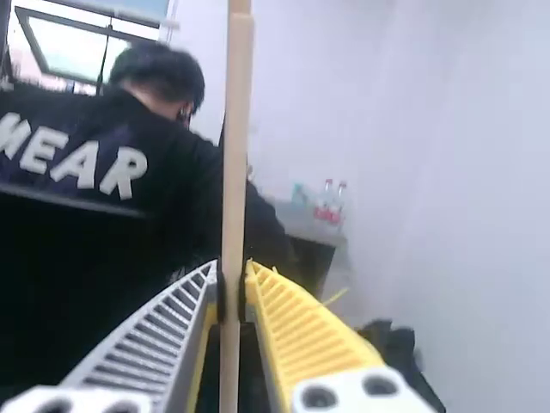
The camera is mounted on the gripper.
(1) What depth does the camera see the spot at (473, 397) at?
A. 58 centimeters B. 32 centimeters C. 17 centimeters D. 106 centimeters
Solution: D
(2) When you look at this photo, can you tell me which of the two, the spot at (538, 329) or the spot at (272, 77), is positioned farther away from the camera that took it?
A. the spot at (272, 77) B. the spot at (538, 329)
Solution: A
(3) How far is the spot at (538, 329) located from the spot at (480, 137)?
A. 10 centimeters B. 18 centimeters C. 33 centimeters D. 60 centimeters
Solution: D
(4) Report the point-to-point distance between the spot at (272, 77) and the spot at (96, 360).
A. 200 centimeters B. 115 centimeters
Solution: A
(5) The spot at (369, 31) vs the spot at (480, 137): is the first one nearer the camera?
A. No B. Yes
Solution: A
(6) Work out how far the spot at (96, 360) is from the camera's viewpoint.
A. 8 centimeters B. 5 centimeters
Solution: A
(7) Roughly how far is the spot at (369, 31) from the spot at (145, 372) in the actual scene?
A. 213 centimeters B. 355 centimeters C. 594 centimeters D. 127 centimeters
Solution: A
